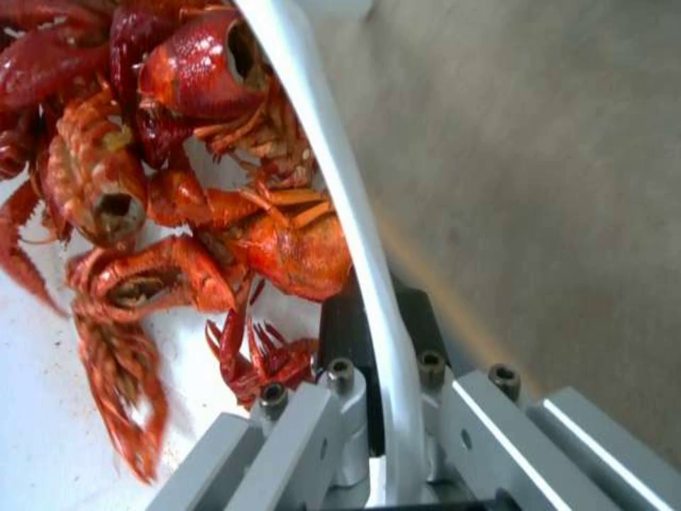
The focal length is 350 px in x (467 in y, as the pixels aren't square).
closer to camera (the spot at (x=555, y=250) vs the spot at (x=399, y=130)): The spot at (x=555, y=250)
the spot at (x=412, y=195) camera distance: 1001 mm
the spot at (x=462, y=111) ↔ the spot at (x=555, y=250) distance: 340 mm
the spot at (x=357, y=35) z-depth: 1068 mm
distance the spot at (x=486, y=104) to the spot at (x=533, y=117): 111 mm
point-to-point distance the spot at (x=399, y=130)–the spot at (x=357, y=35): 267 mm
